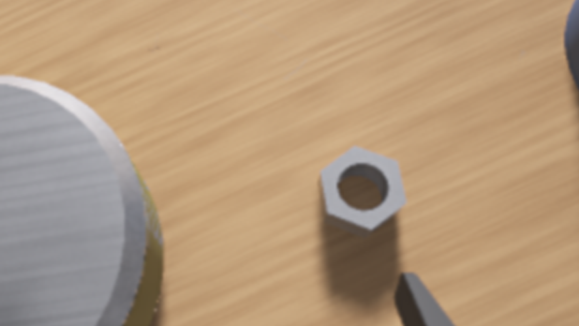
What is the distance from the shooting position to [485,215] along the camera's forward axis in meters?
0.170

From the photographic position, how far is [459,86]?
0.182 meters

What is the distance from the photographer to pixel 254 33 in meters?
0.185

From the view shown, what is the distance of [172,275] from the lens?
16.0 centimetres

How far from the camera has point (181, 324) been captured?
6.13 inches

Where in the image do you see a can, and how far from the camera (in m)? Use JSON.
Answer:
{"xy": [11, 239], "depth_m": 0.126}

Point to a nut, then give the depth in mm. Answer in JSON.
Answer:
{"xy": [369, 170], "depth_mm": 166}

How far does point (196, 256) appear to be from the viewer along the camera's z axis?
162 millimetres
